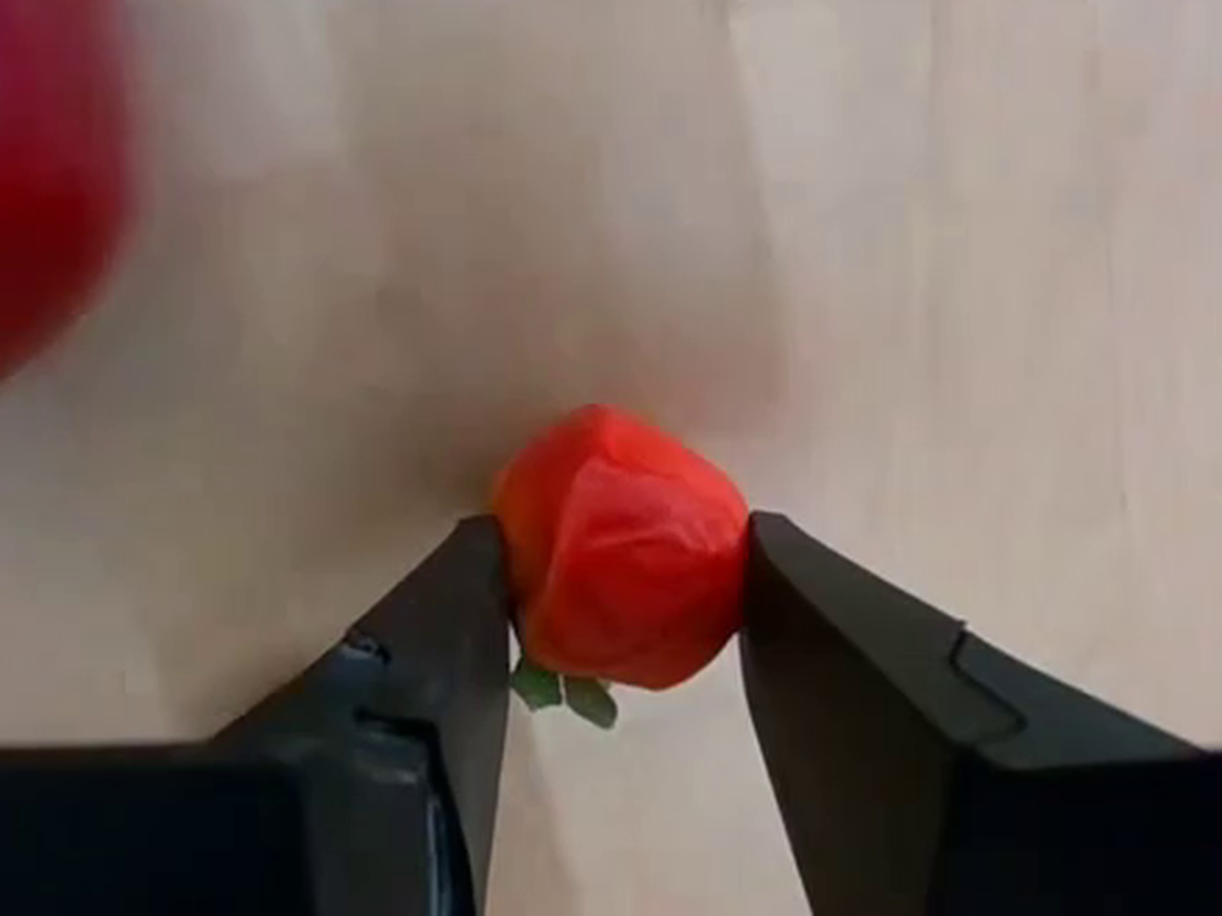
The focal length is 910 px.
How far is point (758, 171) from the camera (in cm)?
12.3
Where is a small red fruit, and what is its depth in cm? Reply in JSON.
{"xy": [616, 547], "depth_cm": 9.6}
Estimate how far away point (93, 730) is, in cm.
13.4
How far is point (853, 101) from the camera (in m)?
0.12
